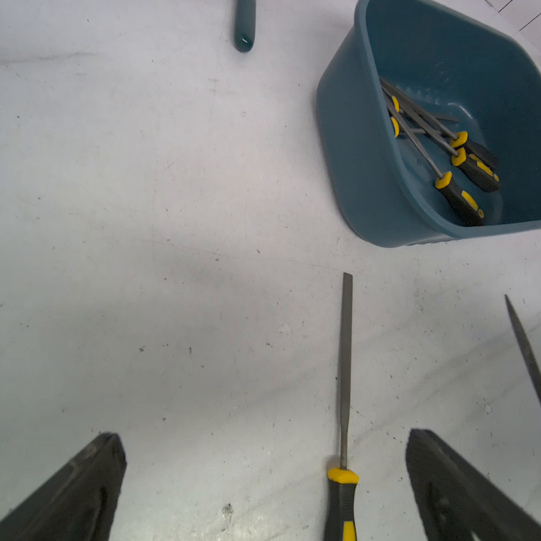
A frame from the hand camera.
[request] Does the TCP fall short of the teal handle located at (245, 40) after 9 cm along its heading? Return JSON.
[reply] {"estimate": true}
